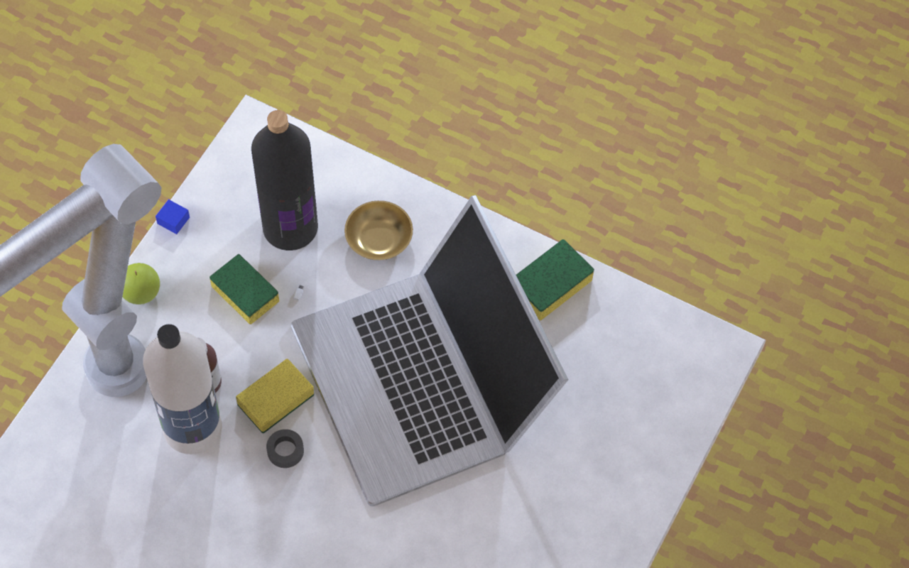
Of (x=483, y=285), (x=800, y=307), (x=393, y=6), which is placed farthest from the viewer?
(x=393, y=6)

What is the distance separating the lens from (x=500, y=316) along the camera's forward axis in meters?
2.773

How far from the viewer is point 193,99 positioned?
3.988 m

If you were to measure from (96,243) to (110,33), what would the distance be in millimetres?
1599

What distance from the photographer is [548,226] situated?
3.857 m

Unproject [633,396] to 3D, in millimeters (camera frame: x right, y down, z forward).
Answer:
(271, 170, 2864)

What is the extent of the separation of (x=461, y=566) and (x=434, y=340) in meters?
0.359

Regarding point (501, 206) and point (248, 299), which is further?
point (501, 206)

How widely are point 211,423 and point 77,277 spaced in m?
1.123

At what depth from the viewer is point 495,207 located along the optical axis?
387.6cm

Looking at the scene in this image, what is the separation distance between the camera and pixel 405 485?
2.777 m

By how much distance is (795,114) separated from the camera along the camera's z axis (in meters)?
3.995

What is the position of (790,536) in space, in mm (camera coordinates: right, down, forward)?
(629, 473, 3550)

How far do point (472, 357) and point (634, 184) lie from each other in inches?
45.66

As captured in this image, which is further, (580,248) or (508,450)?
(580,248)

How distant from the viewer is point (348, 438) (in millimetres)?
2811

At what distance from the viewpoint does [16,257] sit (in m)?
2.508
